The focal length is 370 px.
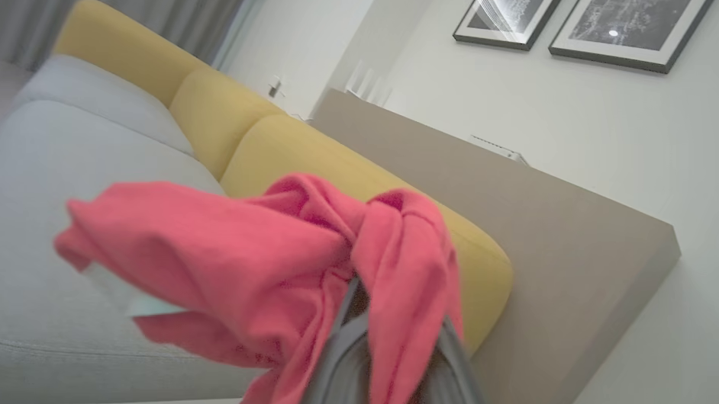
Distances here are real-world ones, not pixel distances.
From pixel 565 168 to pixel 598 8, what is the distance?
1.937 feet

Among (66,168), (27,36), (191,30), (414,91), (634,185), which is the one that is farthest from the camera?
(191,30)

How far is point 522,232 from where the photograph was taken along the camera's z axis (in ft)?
2.990

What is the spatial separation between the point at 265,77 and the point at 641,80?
1916 mm

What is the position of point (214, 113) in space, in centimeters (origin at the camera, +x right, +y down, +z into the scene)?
(-64.0, -38.8, 176.1)

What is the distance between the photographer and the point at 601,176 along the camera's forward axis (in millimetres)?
1083

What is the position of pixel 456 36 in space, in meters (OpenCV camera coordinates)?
(0.442, -0.753, 1.743)

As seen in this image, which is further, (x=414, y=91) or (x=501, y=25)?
(x=414, y=91)

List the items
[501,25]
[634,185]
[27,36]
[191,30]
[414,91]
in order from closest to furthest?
[634,185]
[501,25]
[414,91]
[27,36]
[191,30]

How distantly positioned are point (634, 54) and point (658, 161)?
0.372 m

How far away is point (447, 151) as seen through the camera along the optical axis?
3.894 feet

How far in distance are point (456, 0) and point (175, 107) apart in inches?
64.28

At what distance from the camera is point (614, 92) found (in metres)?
1.145

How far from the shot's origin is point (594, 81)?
3.961 ft

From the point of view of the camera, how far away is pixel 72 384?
1.328 feet

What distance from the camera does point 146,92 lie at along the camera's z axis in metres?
2.164

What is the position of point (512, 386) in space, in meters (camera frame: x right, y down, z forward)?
(0.349, 0.421, 0.788)

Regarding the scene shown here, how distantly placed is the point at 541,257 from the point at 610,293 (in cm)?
16.9

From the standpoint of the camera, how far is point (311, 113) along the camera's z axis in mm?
1842

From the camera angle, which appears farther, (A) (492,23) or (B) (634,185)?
(A) (492,23)

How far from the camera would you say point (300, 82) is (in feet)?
6.609

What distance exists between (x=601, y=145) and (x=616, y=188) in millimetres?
155
